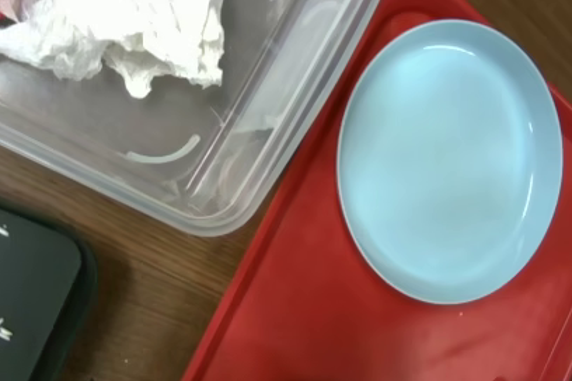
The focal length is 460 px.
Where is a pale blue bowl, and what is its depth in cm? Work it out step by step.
Position in the image: (452, 137)
Opposite edges: (450, 21), (450, 303)
Span in pixels = 303 - 21 = 282 px
Physical span ≈ 18.8 cm
Depth = focal length * physical span / span in pixels = 460 * 18.8 / 282 = 30.7 cm
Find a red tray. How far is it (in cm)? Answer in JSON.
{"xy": [337, 363], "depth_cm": 30.5}
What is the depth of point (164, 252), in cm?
25.5
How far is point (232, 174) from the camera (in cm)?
25.7
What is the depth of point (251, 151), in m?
0.260
